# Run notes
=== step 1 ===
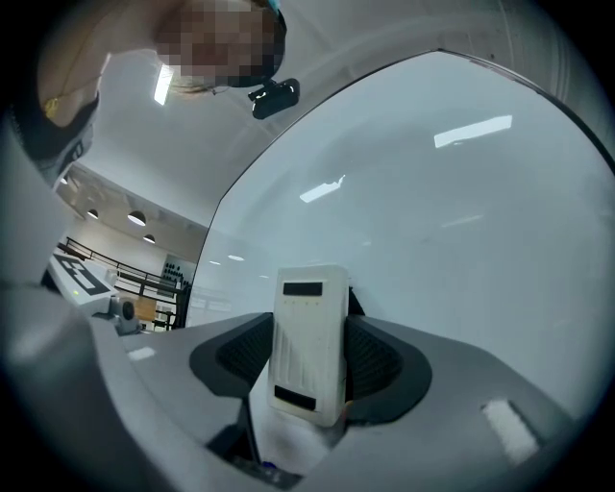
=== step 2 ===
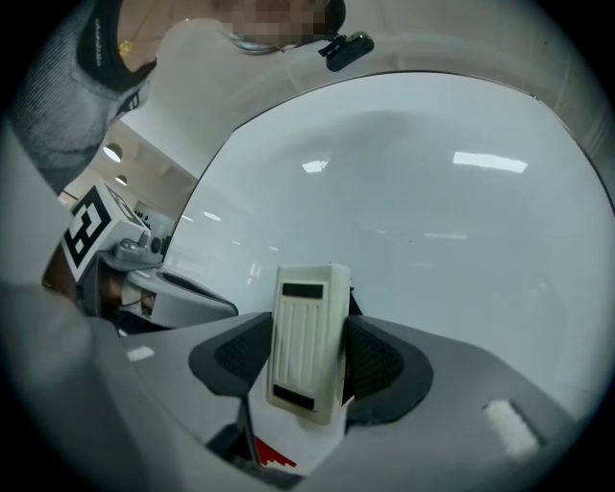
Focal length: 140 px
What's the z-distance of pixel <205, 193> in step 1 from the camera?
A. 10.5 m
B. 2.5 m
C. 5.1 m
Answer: B.
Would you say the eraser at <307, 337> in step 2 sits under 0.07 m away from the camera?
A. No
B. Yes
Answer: A.
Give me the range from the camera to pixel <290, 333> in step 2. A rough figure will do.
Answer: 0.1 m
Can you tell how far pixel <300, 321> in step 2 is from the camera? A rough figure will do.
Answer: 0.1 m
